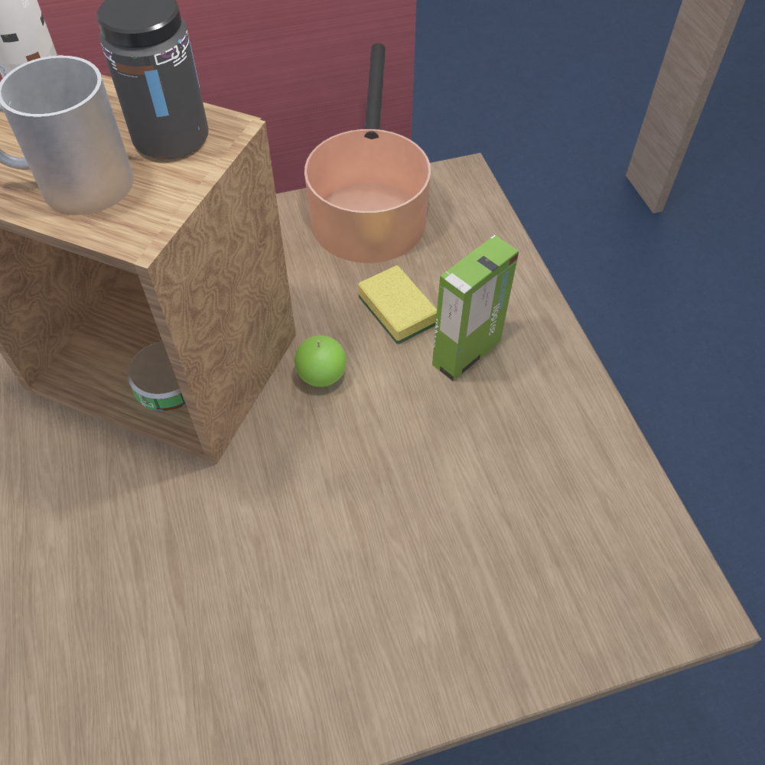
If I'm looking through this camera, how far away is point (70, 335)? Use inches.

38.9 inches

Give me the range from the camera to the pot located at (368, 185). Use inches.

46.0 inches

Need depth of point (73, 747) from the camera. Use inches.

28.7 inches

Which of the two, the box located at (473, 306) or point (258, 703), is further from the camera?

the box located at (473, 306)

Depth of the sponge located at (397, 304) minus depth of the jar located at (154, 76)? Use inches.

14.4 inches

distance from camera to point (54, 348)? Use inches.

38.1 inches

